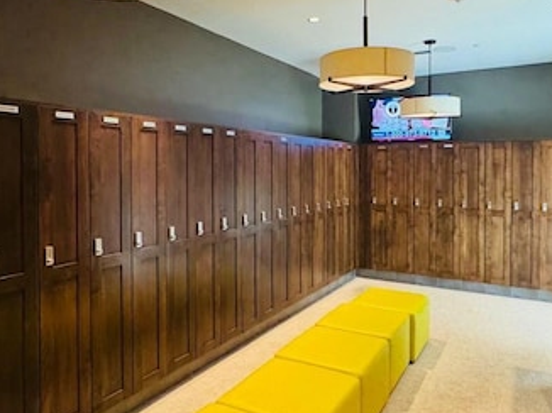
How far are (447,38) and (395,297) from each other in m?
3.07

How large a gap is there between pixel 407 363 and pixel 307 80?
4402 mm

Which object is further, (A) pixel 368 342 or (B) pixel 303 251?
(B) pixel 303 251

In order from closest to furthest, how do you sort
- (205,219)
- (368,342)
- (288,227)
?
(368,342) < (205,219) < (288,227)

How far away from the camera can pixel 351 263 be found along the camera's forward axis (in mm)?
7103

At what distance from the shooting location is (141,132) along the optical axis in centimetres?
327

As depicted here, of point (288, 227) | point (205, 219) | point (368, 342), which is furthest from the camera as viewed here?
point (288, 227)

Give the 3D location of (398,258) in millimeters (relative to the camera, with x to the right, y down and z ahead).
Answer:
(1986, 799, 7027)

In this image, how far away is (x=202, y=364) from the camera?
4.03m

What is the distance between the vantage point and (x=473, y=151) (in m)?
6.28

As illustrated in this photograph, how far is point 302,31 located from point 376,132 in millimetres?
3000

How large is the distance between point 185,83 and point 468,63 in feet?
14.2

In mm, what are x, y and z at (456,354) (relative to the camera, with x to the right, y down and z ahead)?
(1783, 1436, 4357)

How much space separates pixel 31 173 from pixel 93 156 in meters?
0.44

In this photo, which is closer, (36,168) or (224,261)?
(36,168)

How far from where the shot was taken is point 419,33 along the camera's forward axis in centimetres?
479

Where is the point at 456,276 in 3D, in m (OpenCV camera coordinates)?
(2.74, 1.04, 6.62)

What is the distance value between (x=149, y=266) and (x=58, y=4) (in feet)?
6.74

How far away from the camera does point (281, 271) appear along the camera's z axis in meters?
5.19

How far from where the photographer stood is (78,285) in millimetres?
2891

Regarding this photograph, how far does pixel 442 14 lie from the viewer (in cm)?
417

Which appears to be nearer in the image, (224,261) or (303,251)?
(224,261)

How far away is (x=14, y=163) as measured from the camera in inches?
97.6
